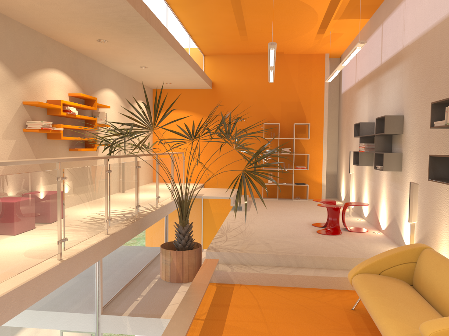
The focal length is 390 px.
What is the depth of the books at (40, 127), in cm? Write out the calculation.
Edge pixels: (26, 127), (52, 127)
Actual size ≈ 34.6 cm
Apparent size = 52 − 26 = 26 px
Distance from the camera = focal length × actual size ÷ apparent size = 390 × 34.6 ÷ 26 = 519.0 cm
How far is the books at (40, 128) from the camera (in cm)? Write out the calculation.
Edge pixels: (26, 128), (52, 128)
Actual size ≈ 35.2 cm
Apparent size = 52 − 26 = 26 px
Distance from the camera = focal length × actual size ÷ apparent size = 390 × 35.2 ÷ 26 = 528.0 cm
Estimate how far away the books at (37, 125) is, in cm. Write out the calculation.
Edge pixels: (26, 125), (51, 125)
Actual size ≈ 33.7 cm
Apparent size = 51 − 26 = 25 px
Distance from the camera = focal length × actual size ÷ apparent size = 390 × 33.7 ÷ 25 = 525.7 cm
